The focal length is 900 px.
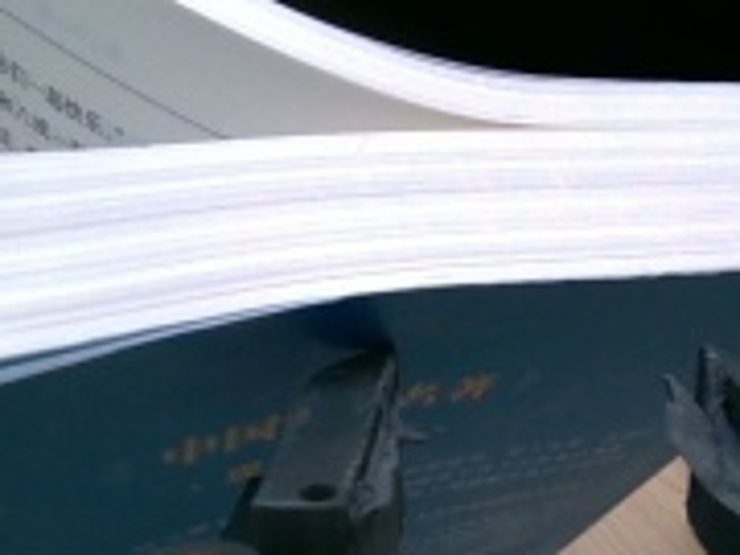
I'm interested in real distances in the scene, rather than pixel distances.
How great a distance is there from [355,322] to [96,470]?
40mm

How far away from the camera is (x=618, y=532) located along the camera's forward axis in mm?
358

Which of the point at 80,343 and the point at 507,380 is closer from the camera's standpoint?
the point at 80,343

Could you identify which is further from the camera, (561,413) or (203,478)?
(561,413)

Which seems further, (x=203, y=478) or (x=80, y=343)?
(x=203, y=478)

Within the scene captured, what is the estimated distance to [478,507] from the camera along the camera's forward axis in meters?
0.190

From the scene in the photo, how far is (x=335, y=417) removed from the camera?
84mm

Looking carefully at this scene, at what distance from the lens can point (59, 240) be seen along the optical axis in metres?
0.106

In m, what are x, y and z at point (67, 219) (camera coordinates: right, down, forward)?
(-0.034, -0.006, 0.108)

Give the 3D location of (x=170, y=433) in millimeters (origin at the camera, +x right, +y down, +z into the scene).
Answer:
(-25, 20, 117)

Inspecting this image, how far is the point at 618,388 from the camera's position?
160mm

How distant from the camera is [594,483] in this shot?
8.06 inches

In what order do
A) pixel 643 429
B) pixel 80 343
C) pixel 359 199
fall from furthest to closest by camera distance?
pixel 643 429, pixel 359 199, pixel 80 343

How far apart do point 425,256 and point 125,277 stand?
3.6 cm

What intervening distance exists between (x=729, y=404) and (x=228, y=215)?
6.3 centimetres

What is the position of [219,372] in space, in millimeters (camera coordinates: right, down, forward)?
(-18, 12, 110)

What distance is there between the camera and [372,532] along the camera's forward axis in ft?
0.240

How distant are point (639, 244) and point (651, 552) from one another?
261mm

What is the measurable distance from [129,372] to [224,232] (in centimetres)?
2.1

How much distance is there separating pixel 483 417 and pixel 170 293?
6.5cm

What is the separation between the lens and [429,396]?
13.7 centimetres

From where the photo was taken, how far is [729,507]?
0.267ft

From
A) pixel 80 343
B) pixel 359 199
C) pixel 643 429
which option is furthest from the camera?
pixel 643 429
